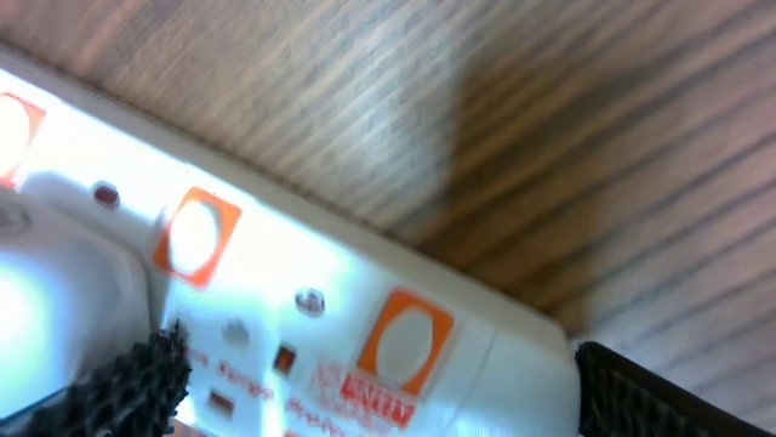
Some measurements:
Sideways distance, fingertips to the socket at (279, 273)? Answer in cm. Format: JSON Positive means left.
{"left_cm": 2.3}

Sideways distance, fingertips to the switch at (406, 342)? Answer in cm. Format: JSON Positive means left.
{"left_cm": -0.5}

